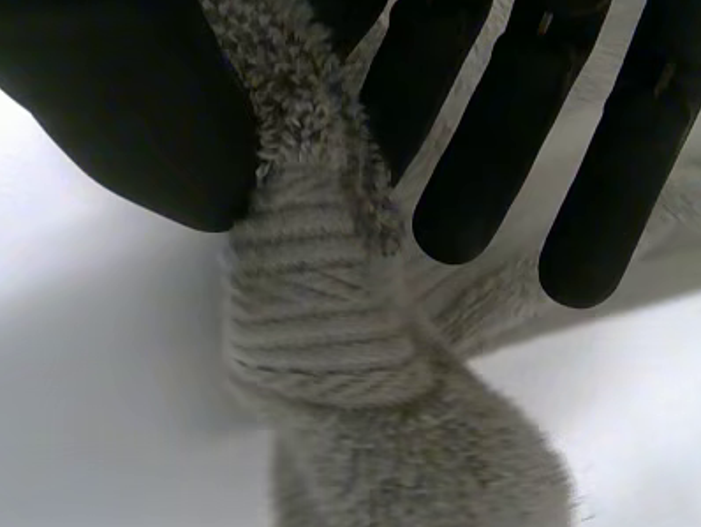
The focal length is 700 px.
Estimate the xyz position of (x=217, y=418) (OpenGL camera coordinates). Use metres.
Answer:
(-0.037, -0.043, -0.193)

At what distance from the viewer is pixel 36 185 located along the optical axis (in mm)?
193

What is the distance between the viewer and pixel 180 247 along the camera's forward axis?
7.94 inches

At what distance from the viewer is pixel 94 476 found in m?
0.18

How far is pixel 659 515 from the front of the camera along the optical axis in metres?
0.23

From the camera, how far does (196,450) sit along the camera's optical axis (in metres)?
0.19

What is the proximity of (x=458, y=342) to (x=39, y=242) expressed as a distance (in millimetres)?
128

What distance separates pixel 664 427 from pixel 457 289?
95 millimetres

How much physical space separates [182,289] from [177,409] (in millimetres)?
34

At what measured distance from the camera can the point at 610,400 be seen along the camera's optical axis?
0.24m

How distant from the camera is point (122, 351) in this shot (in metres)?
0.19

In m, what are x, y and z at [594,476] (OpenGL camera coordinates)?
(0.081, -0.071, -0.227)

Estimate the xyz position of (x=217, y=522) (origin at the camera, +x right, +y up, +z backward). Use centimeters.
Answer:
(-3.6, -7.1, -18.8)

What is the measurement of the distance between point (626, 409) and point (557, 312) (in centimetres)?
4.2

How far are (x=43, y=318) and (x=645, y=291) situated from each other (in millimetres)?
210

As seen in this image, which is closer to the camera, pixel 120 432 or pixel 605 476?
pixel 120 432

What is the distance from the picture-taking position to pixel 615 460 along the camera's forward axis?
233 mm

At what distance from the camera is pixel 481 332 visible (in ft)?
0.75

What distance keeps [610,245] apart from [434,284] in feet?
0.31

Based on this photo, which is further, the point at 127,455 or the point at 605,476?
the point at 605,476
